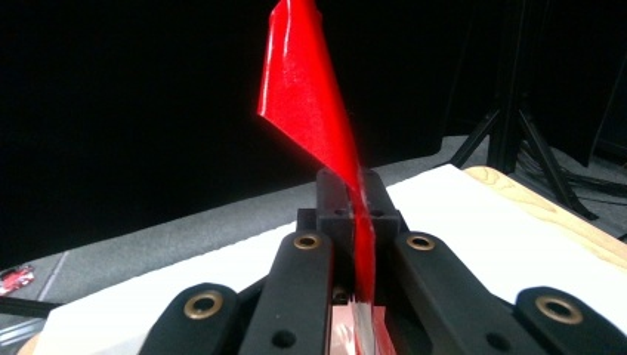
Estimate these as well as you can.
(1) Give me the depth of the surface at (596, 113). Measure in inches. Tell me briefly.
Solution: 41.4 inches or so.
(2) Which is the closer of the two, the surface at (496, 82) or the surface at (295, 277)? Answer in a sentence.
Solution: The closer one is the surface at (295, 277).
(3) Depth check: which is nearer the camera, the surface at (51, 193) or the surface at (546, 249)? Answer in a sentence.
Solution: The nearer one is the surface at (546, 249).
